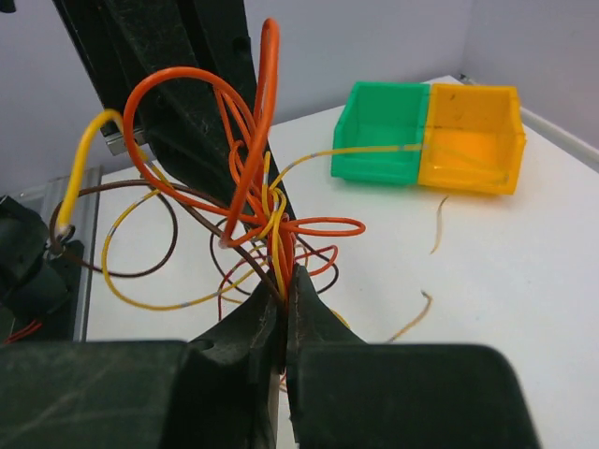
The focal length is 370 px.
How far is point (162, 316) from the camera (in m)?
0.43
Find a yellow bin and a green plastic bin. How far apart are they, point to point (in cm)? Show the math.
Yellow bin: pixel (474, 139), depth ≈ 58.6 cm
Green plastic bin: pixel (384, 114), depth ≈ 62.2 cm
Difference across the image ≈ 14.6 cm
Depth difference = 62.2 − 58.6 = 3.6 cm
Total distance = √(difference across the image² + depth difference²) = √(14.6² + 3.6²) = 15.0 cm
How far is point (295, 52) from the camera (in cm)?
64.2
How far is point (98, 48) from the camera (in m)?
0.14
